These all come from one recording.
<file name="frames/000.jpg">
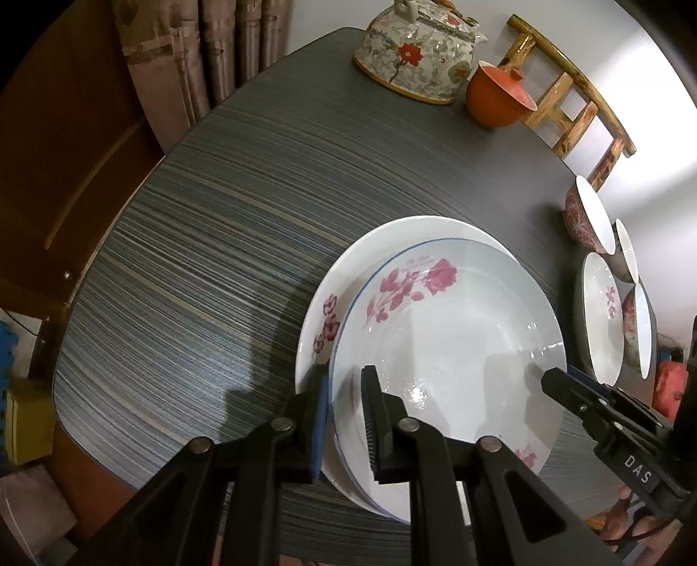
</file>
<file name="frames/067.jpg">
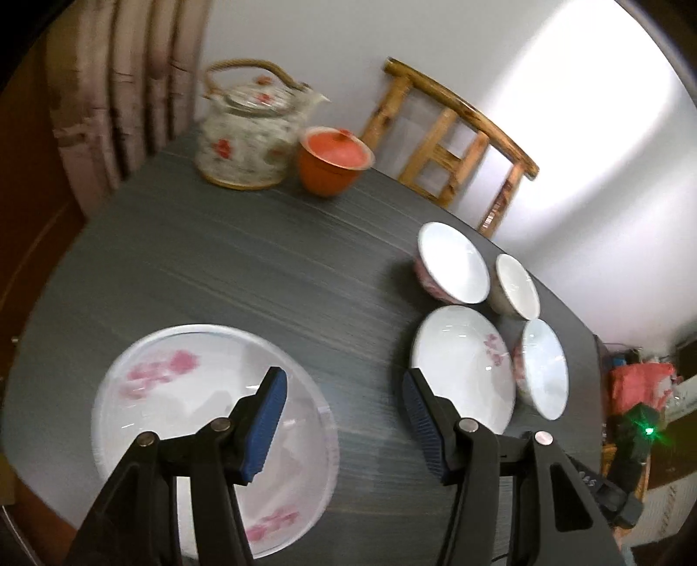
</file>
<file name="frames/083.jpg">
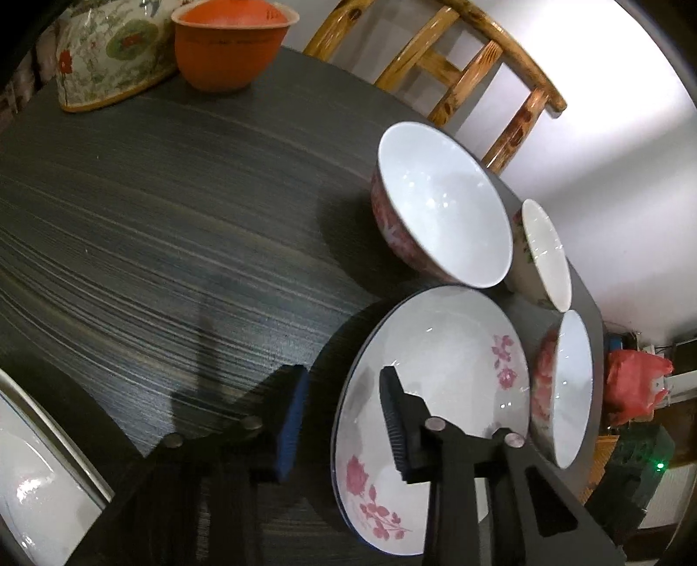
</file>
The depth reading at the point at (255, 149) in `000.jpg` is 16.7 cm.
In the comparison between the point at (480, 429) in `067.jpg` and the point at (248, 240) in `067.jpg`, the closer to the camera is the point at (480, 429) in `067.jpg`.
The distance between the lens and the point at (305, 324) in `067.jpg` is 24.9 cm.
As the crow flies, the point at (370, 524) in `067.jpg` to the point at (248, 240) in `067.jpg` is 30.8 cm.
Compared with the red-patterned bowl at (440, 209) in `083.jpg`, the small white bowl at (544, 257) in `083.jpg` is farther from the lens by 4.2 cm.
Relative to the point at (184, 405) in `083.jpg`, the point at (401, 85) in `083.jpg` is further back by 26.6 cm.
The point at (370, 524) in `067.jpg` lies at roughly 18.4 cm from the camera.
